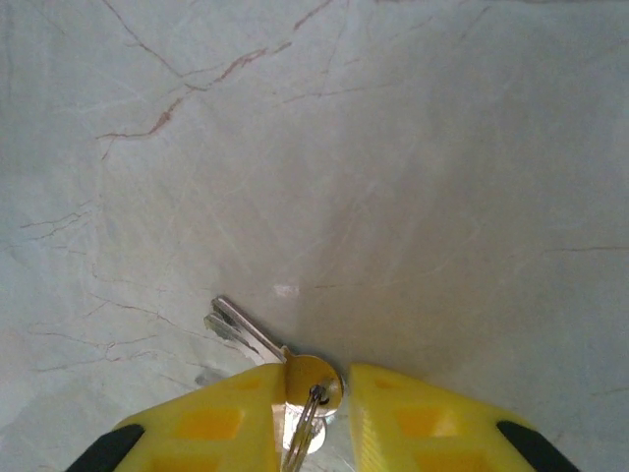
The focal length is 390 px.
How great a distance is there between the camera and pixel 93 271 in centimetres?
11.7

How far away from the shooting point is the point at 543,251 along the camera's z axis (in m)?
0.064

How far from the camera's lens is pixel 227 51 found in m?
0.073

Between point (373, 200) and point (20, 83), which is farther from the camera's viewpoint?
point (20, 83)

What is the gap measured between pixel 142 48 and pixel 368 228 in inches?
2.37

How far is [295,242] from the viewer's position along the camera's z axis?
83mm

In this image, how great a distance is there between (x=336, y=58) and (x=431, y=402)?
0.208ft

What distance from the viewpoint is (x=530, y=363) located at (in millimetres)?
72

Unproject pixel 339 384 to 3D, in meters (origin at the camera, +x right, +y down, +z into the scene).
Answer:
(0.007, 0.035, 0.092)

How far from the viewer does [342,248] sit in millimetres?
79

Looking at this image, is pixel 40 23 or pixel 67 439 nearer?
pixel 40 23

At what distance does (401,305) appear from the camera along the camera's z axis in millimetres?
79

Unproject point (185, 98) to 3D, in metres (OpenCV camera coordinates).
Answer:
(-0.026, -0.029, 0.081)

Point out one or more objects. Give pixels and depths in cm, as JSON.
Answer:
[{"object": "key", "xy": [250, 332], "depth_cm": 9.9}]

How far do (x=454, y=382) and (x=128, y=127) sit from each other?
0.092 meters

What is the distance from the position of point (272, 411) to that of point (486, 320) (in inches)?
1.72

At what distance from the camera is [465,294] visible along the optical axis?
72 mm

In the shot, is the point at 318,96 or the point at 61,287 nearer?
the point at 318,96
